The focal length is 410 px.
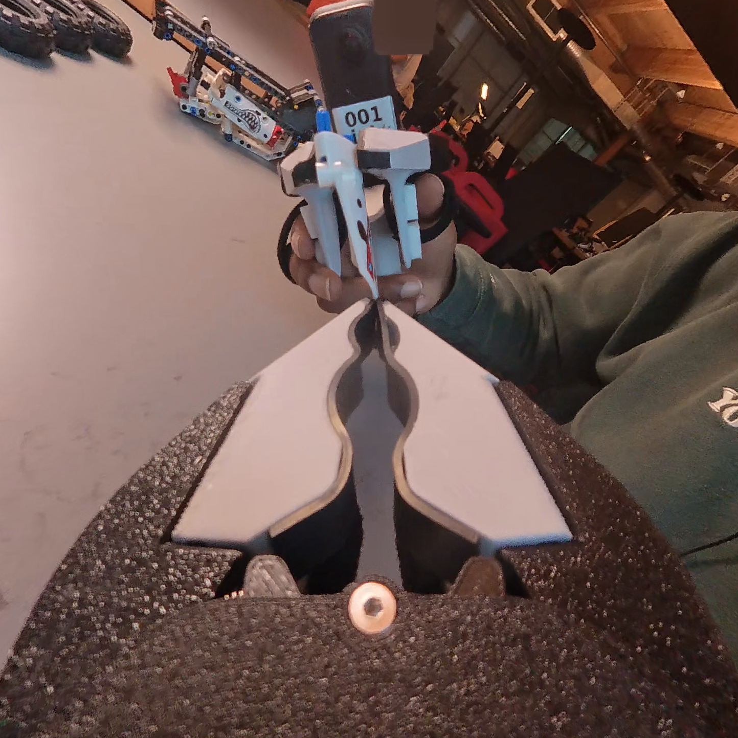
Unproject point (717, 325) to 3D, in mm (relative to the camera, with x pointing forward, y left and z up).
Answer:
(277, -245, 32)

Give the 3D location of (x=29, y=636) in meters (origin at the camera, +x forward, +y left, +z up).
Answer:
(0.060, 0.045, -0.036)

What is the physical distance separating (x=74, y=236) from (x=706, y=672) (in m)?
0.293

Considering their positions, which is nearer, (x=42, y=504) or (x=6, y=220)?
(x=42, y=504)

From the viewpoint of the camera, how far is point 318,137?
0.130 meters

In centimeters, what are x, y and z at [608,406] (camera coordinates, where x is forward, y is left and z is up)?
(30.6, -18.3, -2.7)

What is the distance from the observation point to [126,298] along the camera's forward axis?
22.5 centimetres

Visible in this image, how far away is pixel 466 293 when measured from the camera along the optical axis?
0.355 meters

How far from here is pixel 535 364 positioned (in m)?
0.429

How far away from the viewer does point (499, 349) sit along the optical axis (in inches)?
16.42

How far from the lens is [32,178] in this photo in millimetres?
237

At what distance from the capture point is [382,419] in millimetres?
298

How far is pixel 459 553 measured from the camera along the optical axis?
7.0 cm

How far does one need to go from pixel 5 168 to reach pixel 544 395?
0.466 meters

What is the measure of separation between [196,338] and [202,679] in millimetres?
212

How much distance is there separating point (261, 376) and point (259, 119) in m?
0.429

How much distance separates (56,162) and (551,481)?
32.6 centimetres

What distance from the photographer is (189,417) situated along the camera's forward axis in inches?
8.04

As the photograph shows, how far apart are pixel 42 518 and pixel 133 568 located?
0.114 m
